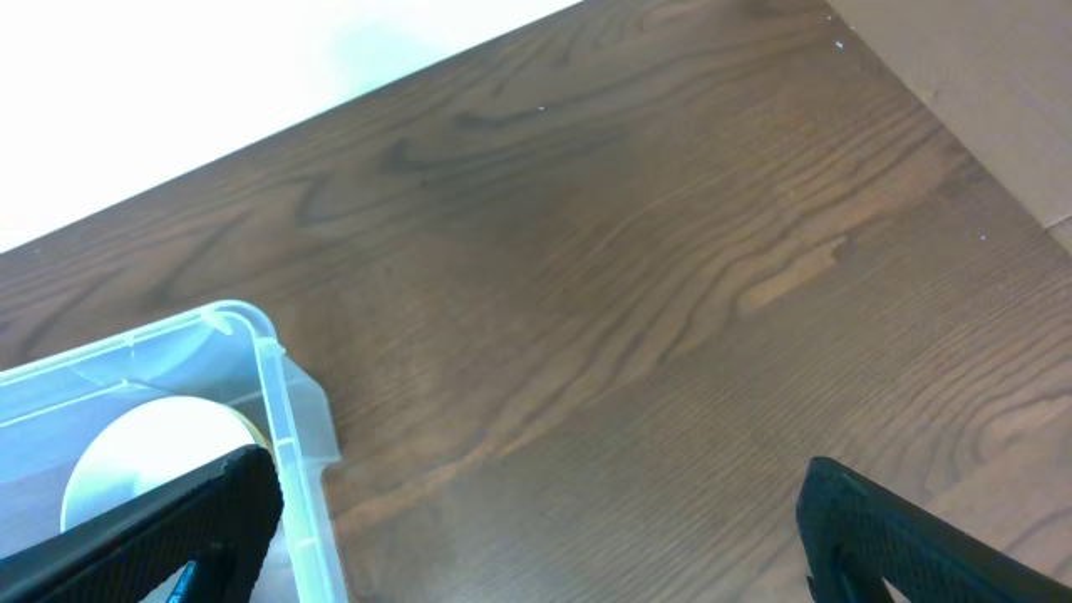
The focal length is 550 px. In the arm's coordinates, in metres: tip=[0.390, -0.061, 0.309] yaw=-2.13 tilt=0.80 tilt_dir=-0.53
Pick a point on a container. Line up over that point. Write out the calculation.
Container: at (206, 354)
Where the gripper would land: (543, 507)
Offset right in the image ~ -0.199 m
Offset up in the image ~ 0.083 m
Image right, in the arm's axes = (cos(yaw), sin(yaw)) = (cos(-2.13), sin(-2.13)) = (-0.531, -0.848)
Image up, in the arm's axes = (-sin(yaw), cos(yaw)) = (0.848, -0.531)
Move = offset right * image right + offset up * image up = -0.199 * (-0.531, -0.848) + 0.083 * (0.848, -0.531) = (0.176, 0.125) m
New position = tip + move = (0.390, -0.061) + (0.176, 0.125) = (0.566, 0.064) m
Length of the move = sqrt(0.176**2 + 0.125**2) = 0.216 m
Lined up before moving (within 0.02 m)? 0.216 >= 0.02, so no
